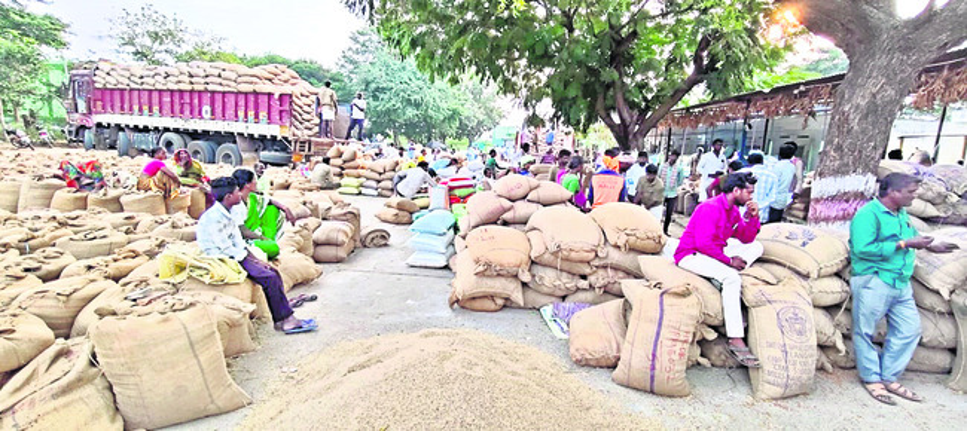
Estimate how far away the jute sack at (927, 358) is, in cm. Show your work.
Endpoints: (911, 359), (953, 364)
Actual size ≈ 27.8 cm
Size in the image = √((953 − 911)² + (364 − 359)²) = 42 px
Focal length ≈ 460 px
Depth = focal length × actual size ÷ size in the image = 460 × 27.8 ÷ 42 = 304.5 cm
